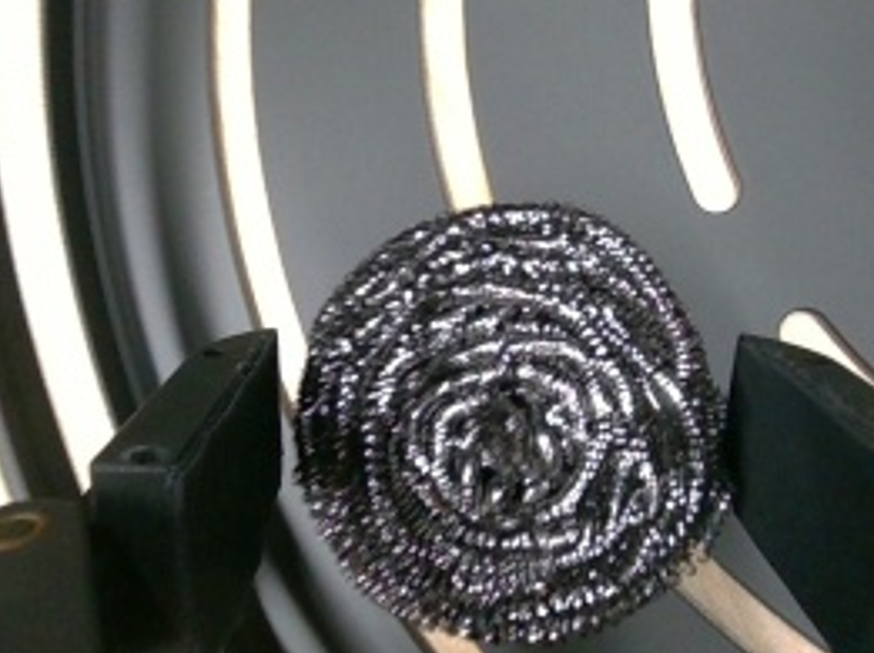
width of the steel-wool scourer in scene: 4.7 cm
farther item, the dark slotted tray vs the steel-wool scourer: the dark slotted tray
est. distance the steel-wool scourer at pixel [510, 426] to the dark slotted tray at pixel [808, 125]: 8.2 cm
